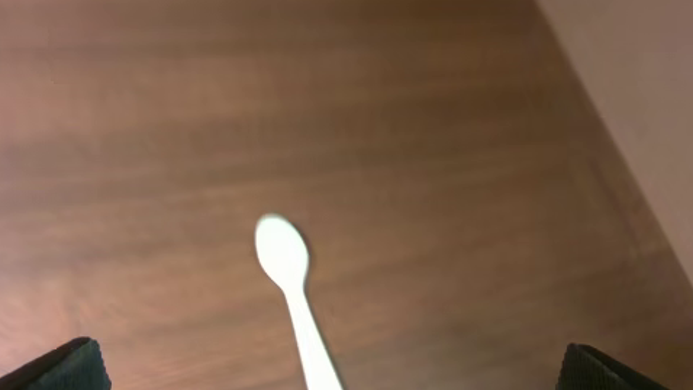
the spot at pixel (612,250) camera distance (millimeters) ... 420
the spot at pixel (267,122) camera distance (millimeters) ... 378
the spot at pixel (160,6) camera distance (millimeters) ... 393
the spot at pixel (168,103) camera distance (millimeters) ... 362
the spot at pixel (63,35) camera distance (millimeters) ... 360
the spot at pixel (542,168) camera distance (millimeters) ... 434
